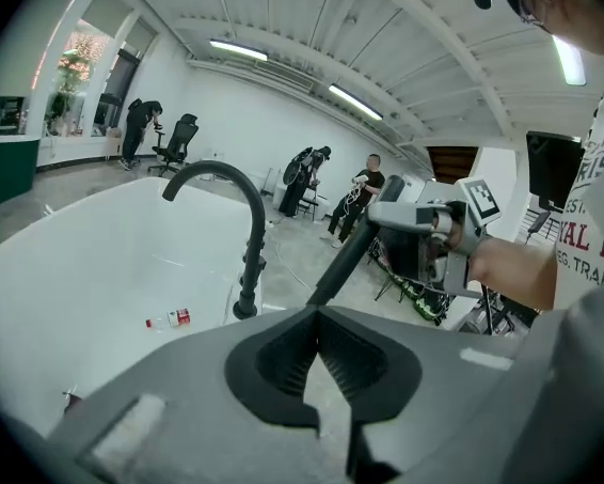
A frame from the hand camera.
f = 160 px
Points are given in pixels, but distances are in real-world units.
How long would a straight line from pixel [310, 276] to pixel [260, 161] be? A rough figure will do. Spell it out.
eleven feet
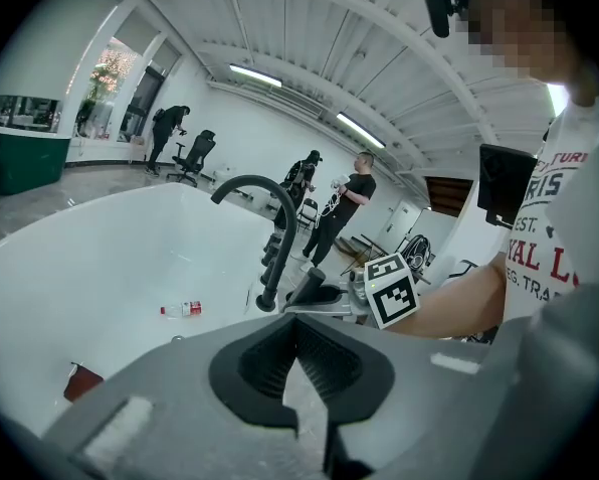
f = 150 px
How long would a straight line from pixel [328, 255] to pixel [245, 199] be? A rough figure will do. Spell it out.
eight feet
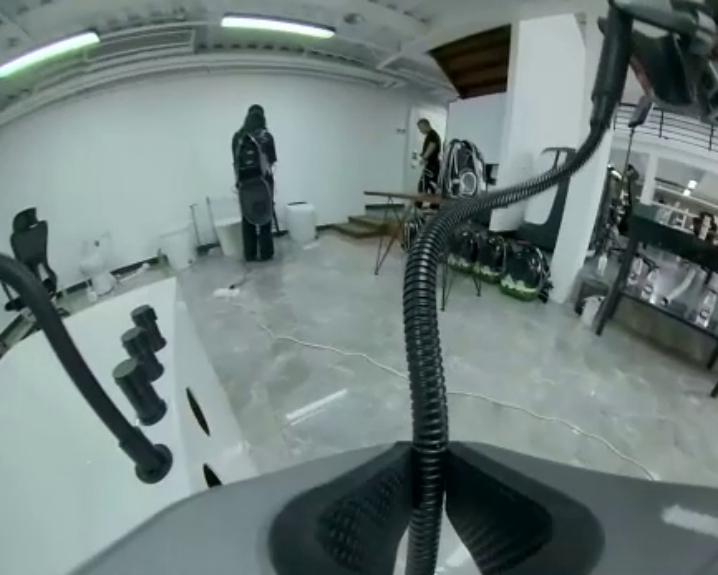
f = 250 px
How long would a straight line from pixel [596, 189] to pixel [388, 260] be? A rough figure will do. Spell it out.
seven feet
